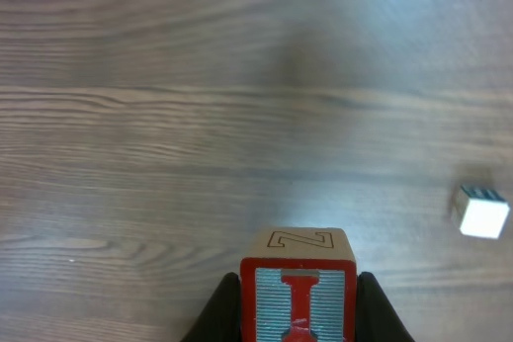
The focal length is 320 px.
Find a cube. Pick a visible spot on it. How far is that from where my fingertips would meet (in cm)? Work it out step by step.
Where the fingertips would meet: at (290, 292), depth: about 9.5 cm
Cube: at (298, 266), depth: about 8.2 cm
Ahead = object depth - fingertip depth = 8.2 - 9.5 = -1.3 cm
Right of the fingertips: about 0.2 cm
Down from the fingertips: about -1.1 cm
Total distance = sqrt(ahead^2 + right^2 + down^2) = sqrt((-1.3)^2 + 0.2^2 + (-1.1)^2) = 1.7 cm
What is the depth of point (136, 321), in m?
0.39
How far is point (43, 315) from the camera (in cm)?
40.5
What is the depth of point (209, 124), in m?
0.28
